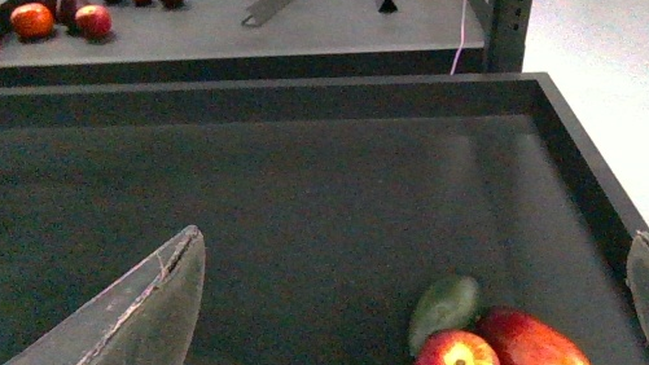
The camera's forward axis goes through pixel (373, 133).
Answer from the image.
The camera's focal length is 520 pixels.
How would the fingertips need to move, in centimetres along the camera axes x forward, y right, z up, to reach the avocado? Give x, y, z.
Answer: (40.9, 6.3, -15.4)
